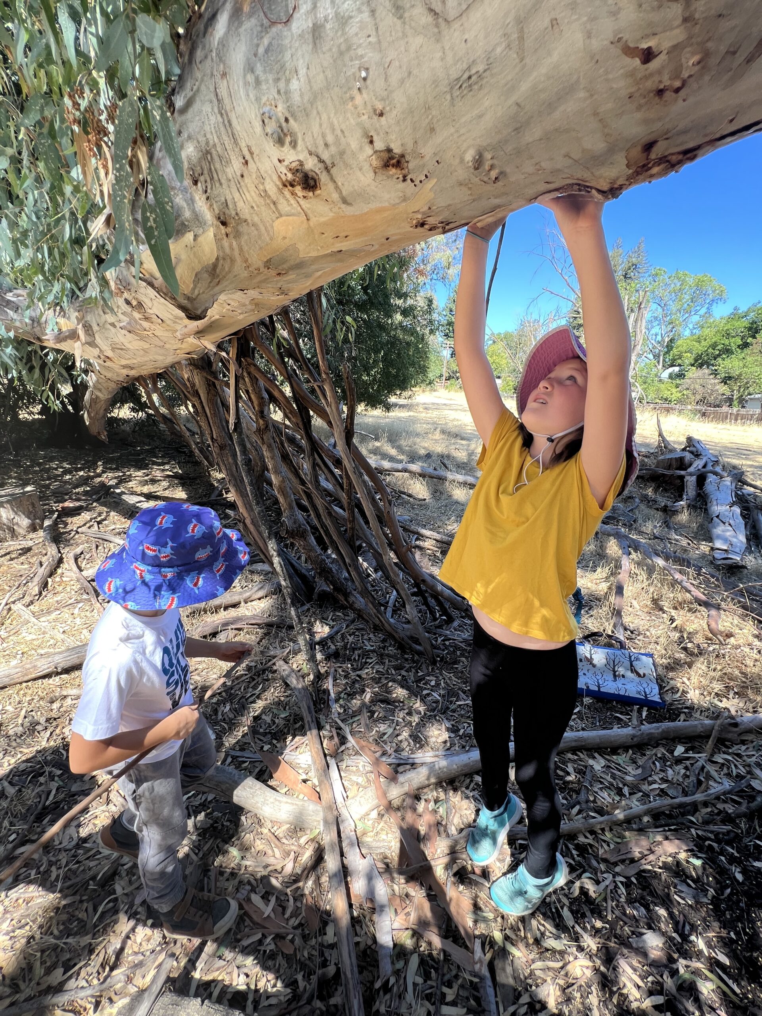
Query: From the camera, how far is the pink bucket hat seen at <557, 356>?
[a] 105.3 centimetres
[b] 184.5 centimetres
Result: a
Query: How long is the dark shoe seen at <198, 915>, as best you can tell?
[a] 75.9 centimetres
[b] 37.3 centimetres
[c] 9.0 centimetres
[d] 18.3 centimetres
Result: d
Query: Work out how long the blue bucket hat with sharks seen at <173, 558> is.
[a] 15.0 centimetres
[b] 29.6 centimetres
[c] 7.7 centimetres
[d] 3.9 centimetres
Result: b
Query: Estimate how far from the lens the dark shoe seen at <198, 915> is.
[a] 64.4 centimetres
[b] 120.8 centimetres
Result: b
